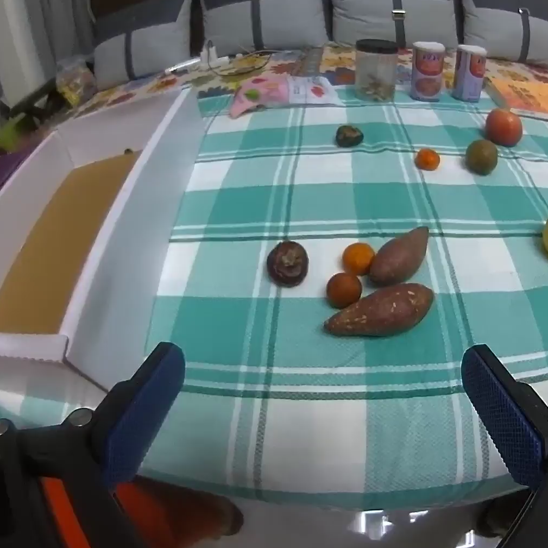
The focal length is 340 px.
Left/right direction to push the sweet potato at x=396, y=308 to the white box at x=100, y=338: left.
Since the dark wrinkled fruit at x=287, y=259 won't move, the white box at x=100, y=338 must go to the right in the image to meet it.
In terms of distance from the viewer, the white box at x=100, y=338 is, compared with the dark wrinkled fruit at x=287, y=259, closer.
